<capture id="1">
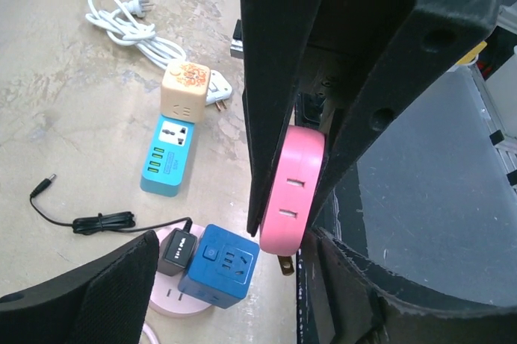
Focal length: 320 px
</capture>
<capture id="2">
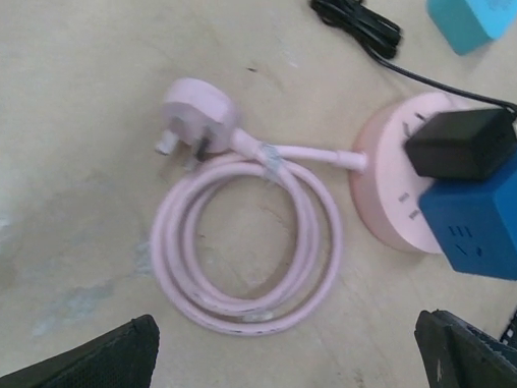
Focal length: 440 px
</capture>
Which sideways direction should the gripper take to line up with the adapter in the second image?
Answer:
right
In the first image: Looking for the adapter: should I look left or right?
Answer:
left
